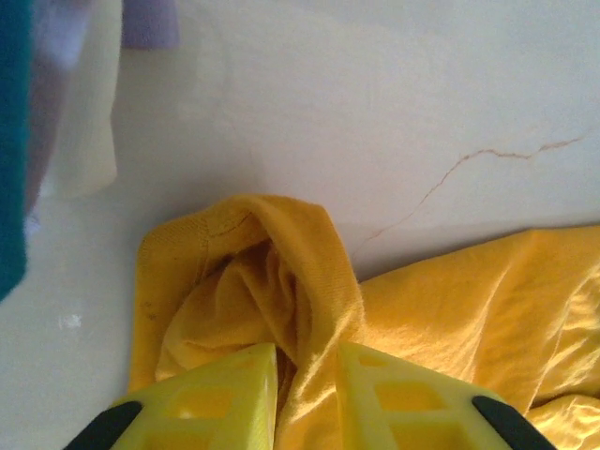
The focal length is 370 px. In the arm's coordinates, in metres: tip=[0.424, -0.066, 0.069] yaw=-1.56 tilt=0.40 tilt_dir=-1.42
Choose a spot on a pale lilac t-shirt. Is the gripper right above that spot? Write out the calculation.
Pale lilac t-shirt: at (54, 75)
Going straight down, the gripper lands at: (306, 361)
Offset right in the picture ≈ -0.041 m
Offset up in the picture ≈ 0.068 m
Picture right, in the arm's axes = (cos(yaw), sin(yaw)) = (cos(-1.56), sin(-1.56)) = (0.011, -1.000)
Picture up, in the arm's axes = (-sin(yaw), cos(yaw)) = (1.000, 0.011)
Move = offset right × picture right + offset up × picture up = -0.041 × (0.011, -1.000) + 0.068 × (1.000, 0.011) = (0.068, 0.042) m
Target = tip + move = (0.424, -0.066) + (0.068, 0.042) = (0.492, -0.024) m
Distance to move = √(0.068² + 0.042²) = 0.080 m
Lined up (within 0.02 m)? 0.080 ≥ 0.02, so no
